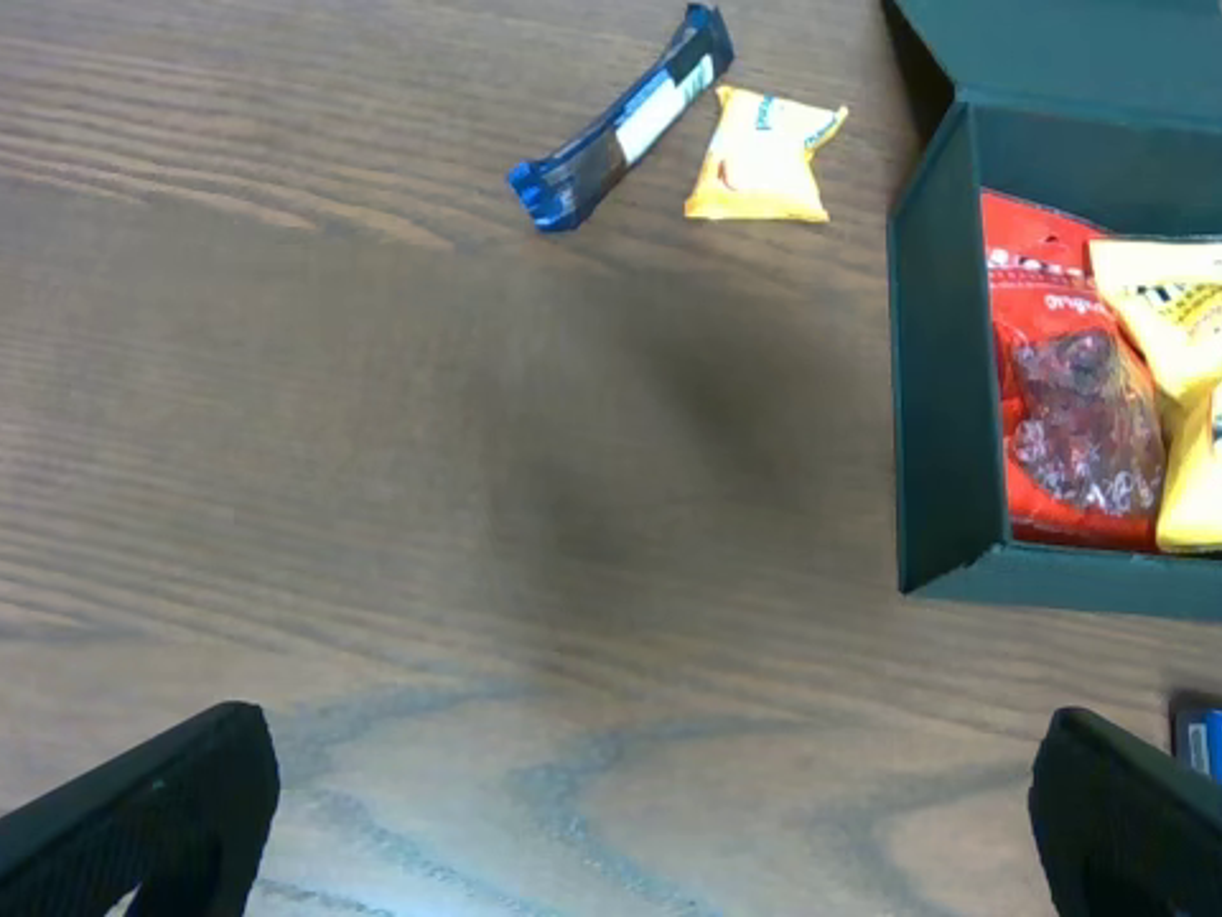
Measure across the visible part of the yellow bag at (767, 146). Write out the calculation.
Actual size ≈ 5.3 cm
Opposite edges: (755, 216), (776, 101)
Size in pixels = √((776 - 755)² + (216 - 101)²) = 117 px
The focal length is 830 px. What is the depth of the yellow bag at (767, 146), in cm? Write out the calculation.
Distance from the camera = focal length · actual size / size in pixels = 830 · 5.3 / 117 = 37.6 cm
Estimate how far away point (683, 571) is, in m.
0.33
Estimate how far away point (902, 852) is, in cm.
29.7
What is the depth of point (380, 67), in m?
0.40
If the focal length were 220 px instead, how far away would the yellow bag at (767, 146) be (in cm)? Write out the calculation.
Distance from the camera = focal length · actual size / size in pixels = 220 · 5.3 / 117 = 10.0 cm
